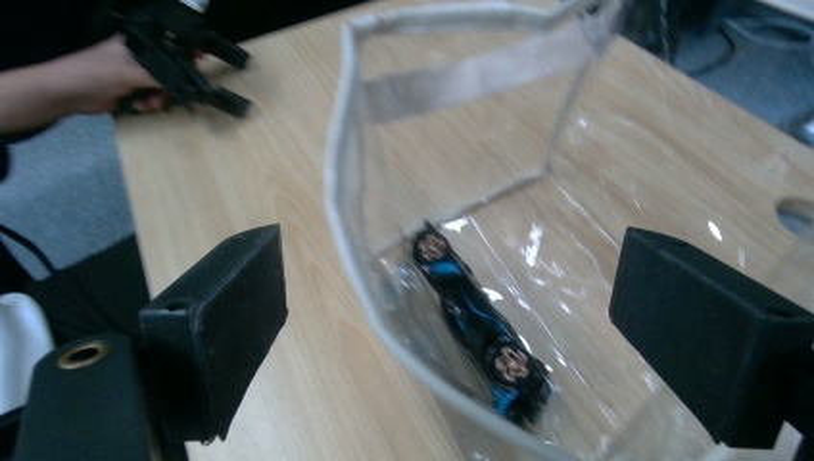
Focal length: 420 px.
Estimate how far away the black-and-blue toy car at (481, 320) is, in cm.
26.8
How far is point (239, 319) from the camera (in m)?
0.075
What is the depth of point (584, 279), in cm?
33.6
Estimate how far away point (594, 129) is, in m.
0.437
